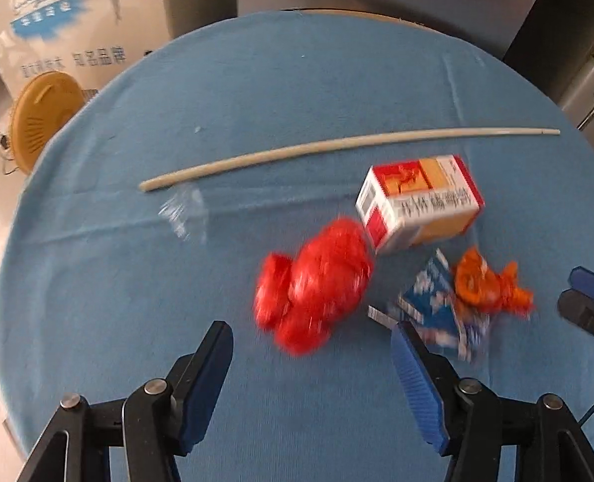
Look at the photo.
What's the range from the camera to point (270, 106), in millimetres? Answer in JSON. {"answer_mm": 270}
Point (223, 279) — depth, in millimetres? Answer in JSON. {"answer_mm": 196}
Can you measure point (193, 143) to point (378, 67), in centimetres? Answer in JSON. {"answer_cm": 23.9}
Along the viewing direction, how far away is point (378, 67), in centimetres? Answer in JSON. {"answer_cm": 31.9}
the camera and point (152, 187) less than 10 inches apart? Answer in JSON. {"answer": true}
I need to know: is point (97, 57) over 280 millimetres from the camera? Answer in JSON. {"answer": true}
